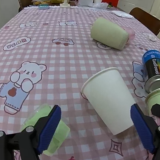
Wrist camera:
(1) The small green container seen at (60, 134) or the white paper cup seen at (109, 98): which one is farther away from the camera?
Solution: The white paper cup.
(2) With the gripper opened to 3 cm, will the white paper cup seen at (109, 98) fit between the fingers?
Solution: No.
(3) Which is closer: the dark CoolTowel can seen at (155, 69), the table seen at (50, 56)?
Solution: The dark CoolTowel can.
